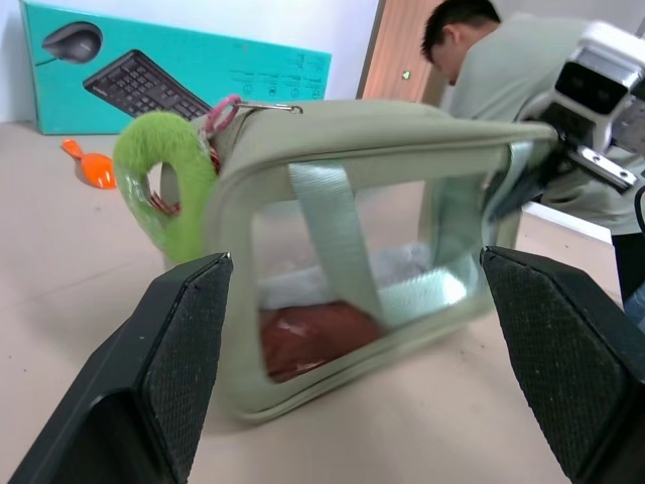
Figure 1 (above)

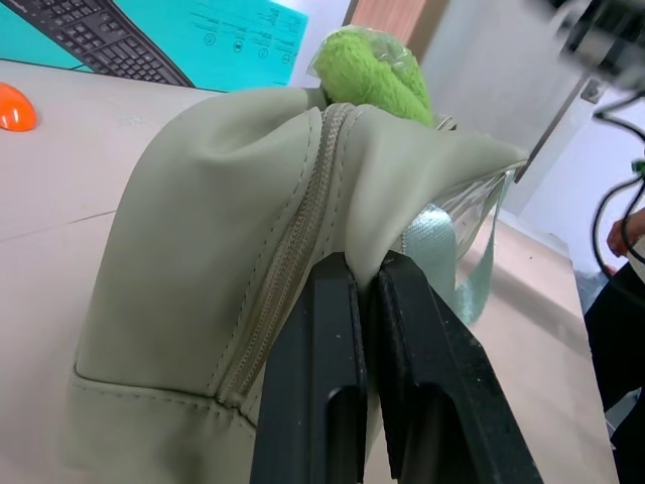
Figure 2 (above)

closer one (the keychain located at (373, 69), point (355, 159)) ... point (355, 159)
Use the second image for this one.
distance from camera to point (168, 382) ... 105 millimetres
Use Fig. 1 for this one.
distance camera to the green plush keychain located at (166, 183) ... 203 millimetres
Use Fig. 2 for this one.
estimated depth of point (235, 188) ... 95 millimetres
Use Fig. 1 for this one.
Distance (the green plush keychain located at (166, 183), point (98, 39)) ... 453 millimetres
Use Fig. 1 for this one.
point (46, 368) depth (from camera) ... 227 millimetres
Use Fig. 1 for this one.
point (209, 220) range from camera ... 165 millimetres
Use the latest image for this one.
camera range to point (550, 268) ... 569 millimetres
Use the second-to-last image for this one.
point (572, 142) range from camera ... 285 millimetres
